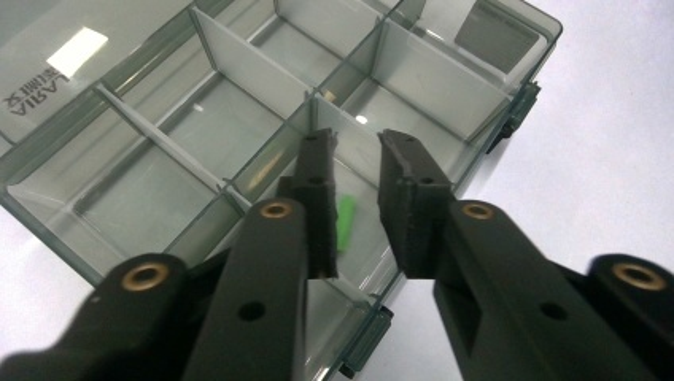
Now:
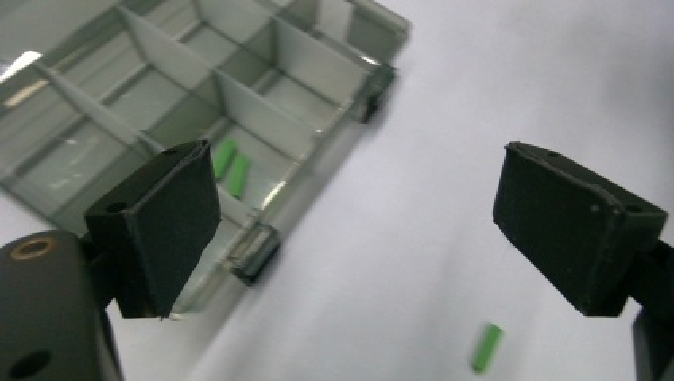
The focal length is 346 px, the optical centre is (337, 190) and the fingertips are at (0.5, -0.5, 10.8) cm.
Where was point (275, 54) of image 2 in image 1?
[373, 62]
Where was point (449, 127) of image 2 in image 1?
[587, 158]
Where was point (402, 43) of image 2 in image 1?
[547, 53]
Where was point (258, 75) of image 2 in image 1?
[351, 89]
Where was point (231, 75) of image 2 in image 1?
[328, 97]
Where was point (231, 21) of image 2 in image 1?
[319, 17]
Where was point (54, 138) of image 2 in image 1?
[116, 167]
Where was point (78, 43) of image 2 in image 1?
[145, 57]
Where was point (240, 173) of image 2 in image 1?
[346, 220]
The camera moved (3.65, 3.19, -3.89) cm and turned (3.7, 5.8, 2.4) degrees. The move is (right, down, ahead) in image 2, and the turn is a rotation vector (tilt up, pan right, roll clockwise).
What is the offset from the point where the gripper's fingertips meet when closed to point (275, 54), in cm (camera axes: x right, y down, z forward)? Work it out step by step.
In image 1: (373, 62)
Lens distortion: small
Corrected for the turn = (373, 62) rotated by (-3.7, -5.8, -2.4) degrees = (333, 87)
Shift in x = 333 − 275 = 58 px
Pixels from centre = 333 − 337 = -4 px
Depth = (focal length × move right − pixels from centre × move ahead) / shift = (346 × 3.65 − (-4) × (-3.89)) / 58 = (1262.9 − 15.56) / 58 = 1247.34 / 58 = 21.5 cm
Right of the camera = (x − centre x) × depth / focal length = (275 − 337) × 21.5 / 346 = -3.9 cm
Down from the camera = (y − centre y) × depth / focal length = (54 − 190) × 21.5 / 346 = -8.5 cm
Offset = (right, down, depth) − fingertips = (-3.9, -8.5, 21.5) − (0.5, -0.5, 10.8) = (-4.4, -8.0, 10.7) cm
Between the fingers? no
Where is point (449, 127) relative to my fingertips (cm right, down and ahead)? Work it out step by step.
In image 1: (587, 158)
Lens distortion: small
Corrected for the turn = (587, 158) rotated by (-3.7, -5.8, -2.4) degrees = (535, 173)
Shift in x = 535 − 449 = 86 px
Pixels from centre = 535 − 337 = 198 px
Depth = (focal length × move right − pixels from centre × move ahead) / shift = (346 × 3.65 − 198 × (-3.89)) / 86 = (1262.9 − (-770.22)) / 86 = 2033.12 / 86 = 23.6 cm
Right of the camera = (x − centre x) × depth / focal length = (449 − 337) × 23.6 / 346 = 7.6 cm
Down from the camera = (y − centre y) × depth / focal length = (127 − 190) × 23.6 / 346 = -4.3 cm
Offset = (right, down, depth) − fingertips = (7.6, -4.3, 23.6) − (0.5, -0.5, 10.8) = (7.1, -3.8, 12.8) cm
Between the fingers? no
